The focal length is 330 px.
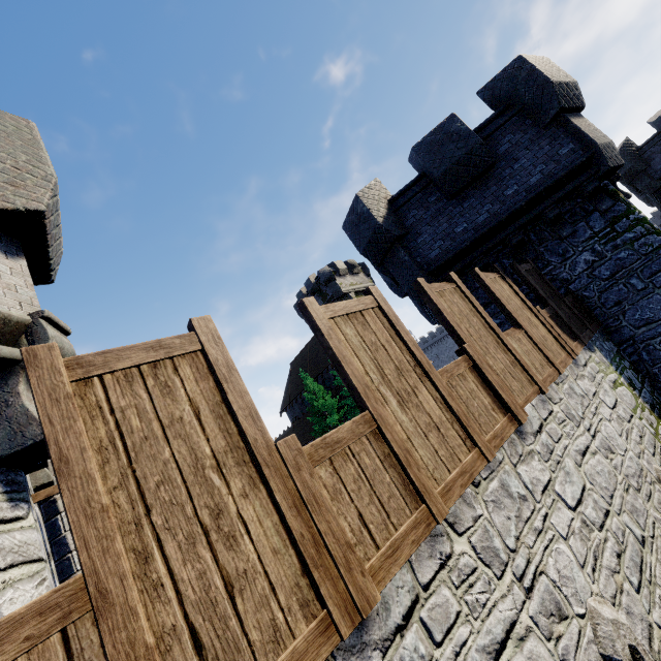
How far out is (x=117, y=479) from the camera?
1.75 metres

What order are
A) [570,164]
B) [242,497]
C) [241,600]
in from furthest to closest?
1. [570,164]
2. [242,497]
3. [241,600]

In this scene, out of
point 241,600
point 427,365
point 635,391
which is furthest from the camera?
point 635,391

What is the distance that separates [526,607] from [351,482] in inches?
68.3

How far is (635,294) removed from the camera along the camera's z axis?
25.6 ft

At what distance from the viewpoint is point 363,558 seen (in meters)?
2.16

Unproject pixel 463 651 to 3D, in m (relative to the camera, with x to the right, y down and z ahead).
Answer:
(0.87, 2.10, 2.16)

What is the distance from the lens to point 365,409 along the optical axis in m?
2.88

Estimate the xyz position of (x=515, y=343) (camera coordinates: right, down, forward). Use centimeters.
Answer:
(287, 20, 511)

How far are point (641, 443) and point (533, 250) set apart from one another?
5046 mm

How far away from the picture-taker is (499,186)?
871 centimetres

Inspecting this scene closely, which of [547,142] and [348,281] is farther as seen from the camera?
[348,281]

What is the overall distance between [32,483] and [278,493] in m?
3.94

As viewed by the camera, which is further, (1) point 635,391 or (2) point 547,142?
(2) point 547,142

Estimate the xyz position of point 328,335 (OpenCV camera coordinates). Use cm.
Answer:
(-1, 4, 310)

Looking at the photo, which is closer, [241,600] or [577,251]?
[241,600]

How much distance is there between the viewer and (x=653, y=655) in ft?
9.71

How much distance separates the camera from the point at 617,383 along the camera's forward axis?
252 inches

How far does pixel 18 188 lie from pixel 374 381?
15.4 ft

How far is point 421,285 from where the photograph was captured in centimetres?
457

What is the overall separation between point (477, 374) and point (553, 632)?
236cm

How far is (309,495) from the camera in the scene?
2.14m

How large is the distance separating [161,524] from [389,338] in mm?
2599
